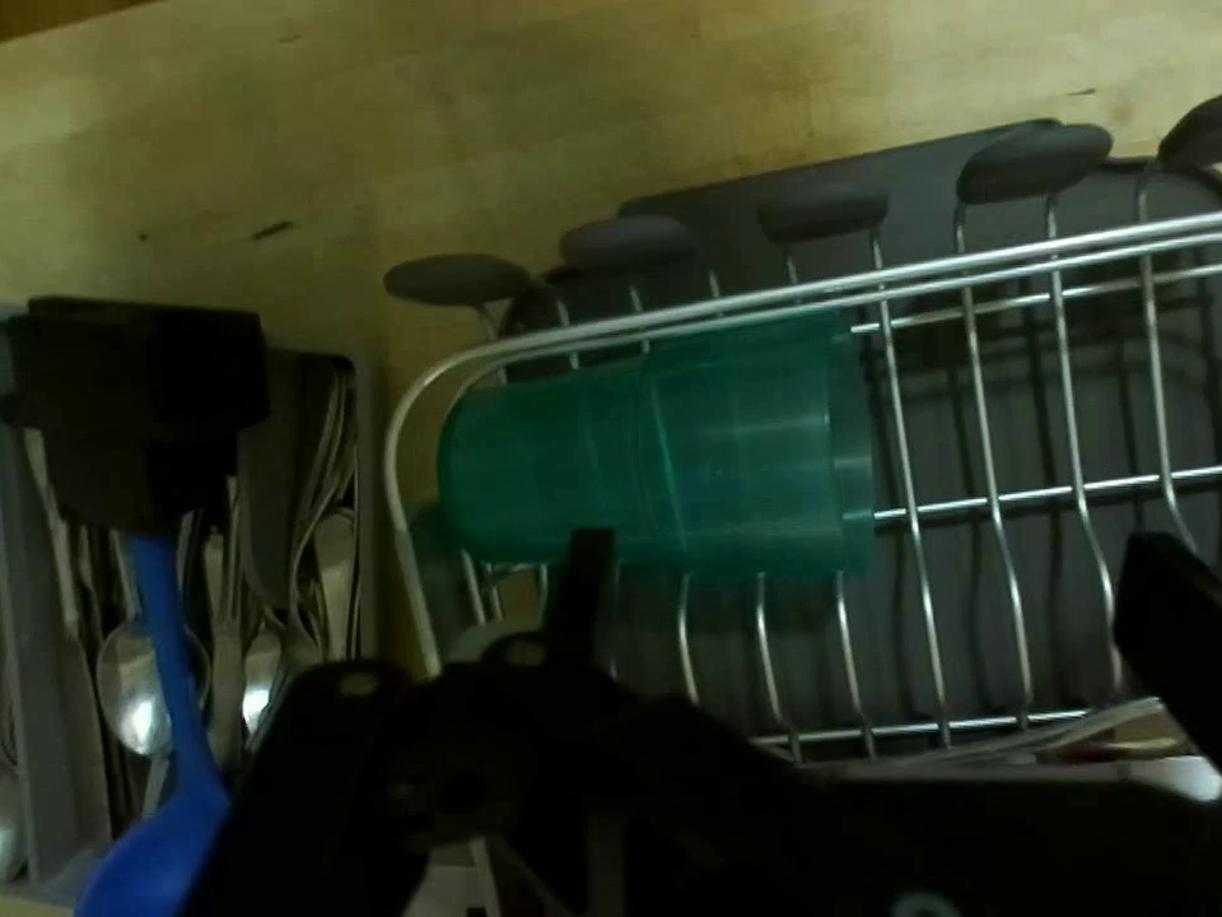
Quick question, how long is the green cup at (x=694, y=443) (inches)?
Probably 6in.
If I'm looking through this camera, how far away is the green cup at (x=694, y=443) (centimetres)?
30cm from the camera.
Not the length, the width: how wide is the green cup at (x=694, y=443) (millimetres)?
My estimate is 71mm.
